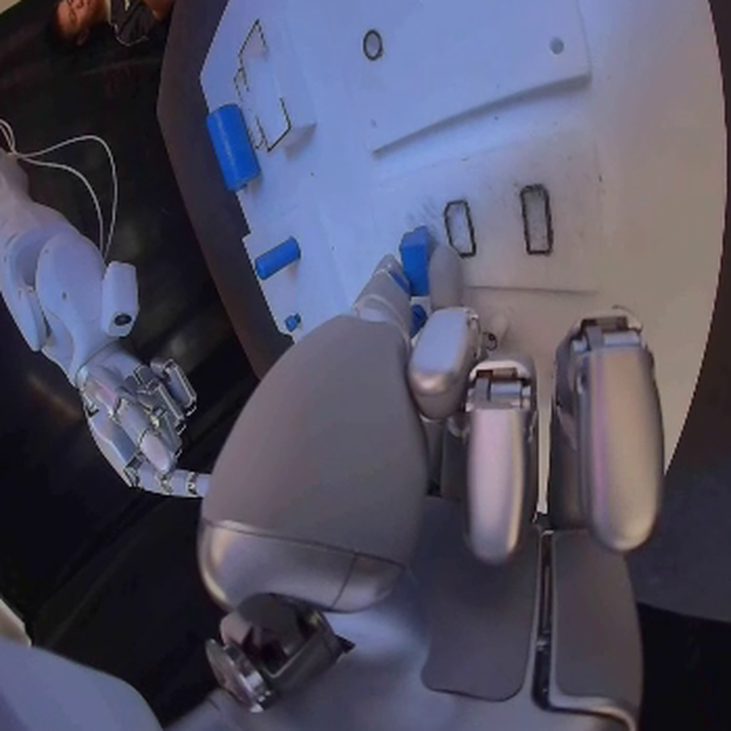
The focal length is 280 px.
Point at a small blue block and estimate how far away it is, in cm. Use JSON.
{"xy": [228, 130], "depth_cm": 20.2}
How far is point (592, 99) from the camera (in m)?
0.076
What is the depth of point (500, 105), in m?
0.100
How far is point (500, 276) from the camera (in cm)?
13.0
